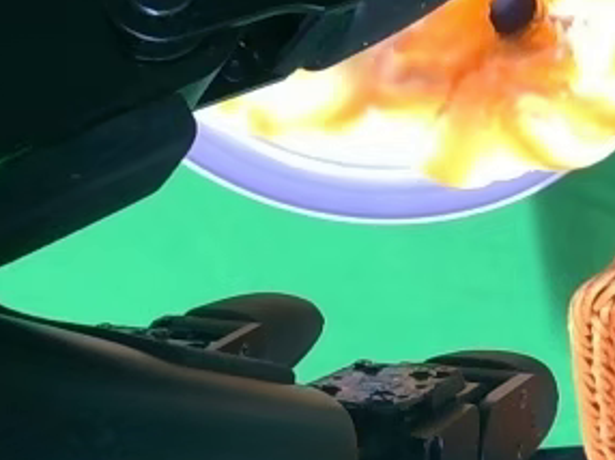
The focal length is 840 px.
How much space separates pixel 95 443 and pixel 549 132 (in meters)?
0.207

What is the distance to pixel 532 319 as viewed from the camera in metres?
0.418

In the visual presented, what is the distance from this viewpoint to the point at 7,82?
2.92 inches

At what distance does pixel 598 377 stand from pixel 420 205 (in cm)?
9.6

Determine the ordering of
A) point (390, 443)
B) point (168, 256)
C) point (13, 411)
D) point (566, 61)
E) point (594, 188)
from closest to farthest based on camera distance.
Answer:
point (13, 411) → point (390, 443) → point (566, 61) → point (594, 188) → point (168, 256)

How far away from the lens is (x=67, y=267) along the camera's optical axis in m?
0.478

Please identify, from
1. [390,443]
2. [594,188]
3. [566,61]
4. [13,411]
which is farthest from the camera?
[594,188]

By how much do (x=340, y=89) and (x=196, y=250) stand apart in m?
0.206

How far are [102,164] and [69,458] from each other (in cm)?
3.0

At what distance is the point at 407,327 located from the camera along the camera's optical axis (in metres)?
0.451

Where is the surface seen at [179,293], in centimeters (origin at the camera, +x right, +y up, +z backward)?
(-7.2, -3.6, -47.9)

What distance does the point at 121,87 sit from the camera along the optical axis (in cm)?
7.9

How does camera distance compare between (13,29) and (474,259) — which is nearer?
(13,29)

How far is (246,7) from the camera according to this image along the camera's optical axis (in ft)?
0.273

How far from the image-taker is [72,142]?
77 millimetres

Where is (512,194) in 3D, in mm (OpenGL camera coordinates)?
(79, 14, -319)

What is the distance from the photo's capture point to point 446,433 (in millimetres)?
102

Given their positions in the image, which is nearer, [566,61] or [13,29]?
[13,29]

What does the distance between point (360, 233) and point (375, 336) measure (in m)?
0.092

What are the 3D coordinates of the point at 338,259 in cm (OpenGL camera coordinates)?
(1.6, -1.5, -41.8)

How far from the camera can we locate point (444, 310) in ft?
1.415

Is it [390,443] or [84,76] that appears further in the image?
[390,443]
